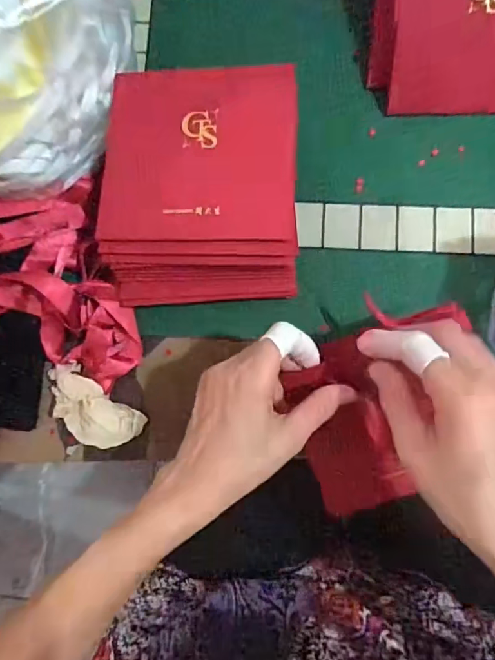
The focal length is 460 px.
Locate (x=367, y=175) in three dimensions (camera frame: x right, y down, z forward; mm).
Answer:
(106, -137, 410)

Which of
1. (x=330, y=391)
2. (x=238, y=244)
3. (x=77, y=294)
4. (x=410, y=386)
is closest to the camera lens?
(x=410, y=386)

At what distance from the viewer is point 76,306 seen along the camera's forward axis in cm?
38.3

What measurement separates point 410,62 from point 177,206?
0.796ft

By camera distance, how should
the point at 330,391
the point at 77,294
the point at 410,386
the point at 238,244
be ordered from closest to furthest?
the point at 410,386
the point at 330,391
the point at 238,244
the point at 77,294

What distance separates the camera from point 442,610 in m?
0.42

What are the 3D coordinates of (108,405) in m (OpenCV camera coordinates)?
(-0.115, 0.062, 0.384)

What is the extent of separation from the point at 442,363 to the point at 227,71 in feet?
0.88

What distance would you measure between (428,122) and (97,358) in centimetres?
35.3

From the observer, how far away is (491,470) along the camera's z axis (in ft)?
0.79

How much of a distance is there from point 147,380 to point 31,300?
0.377 feet

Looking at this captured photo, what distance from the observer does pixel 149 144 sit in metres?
0.34

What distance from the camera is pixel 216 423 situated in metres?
0.29

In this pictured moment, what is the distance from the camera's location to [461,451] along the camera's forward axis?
0.797 feet

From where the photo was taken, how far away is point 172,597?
44.8cm

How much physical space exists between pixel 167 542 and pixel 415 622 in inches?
10.83

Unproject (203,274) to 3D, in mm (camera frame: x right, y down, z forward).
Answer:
(-35, -43, 366)

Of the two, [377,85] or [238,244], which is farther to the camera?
[377,85]

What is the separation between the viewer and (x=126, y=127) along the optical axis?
34.5cm

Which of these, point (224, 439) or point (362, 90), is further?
point (362, 90)

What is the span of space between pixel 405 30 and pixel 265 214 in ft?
0.69

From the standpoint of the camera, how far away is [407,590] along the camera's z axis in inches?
17.05
